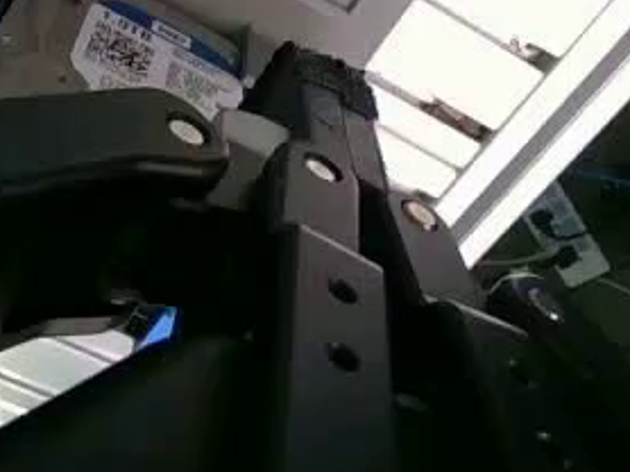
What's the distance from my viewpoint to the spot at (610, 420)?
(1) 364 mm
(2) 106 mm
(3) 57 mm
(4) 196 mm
(2) 106 mm
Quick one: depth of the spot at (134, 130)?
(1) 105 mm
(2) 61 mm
(1) 105 mm
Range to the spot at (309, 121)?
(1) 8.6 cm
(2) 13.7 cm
(2) 13.7 cm
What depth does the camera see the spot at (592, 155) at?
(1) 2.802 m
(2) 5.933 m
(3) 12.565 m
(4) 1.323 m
(4) 1.323 m
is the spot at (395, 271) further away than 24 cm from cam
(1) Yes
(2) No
(2) No
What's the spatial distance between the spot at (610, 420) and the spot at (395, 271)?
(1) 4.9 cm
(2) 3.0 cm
(2) 3.0 cm
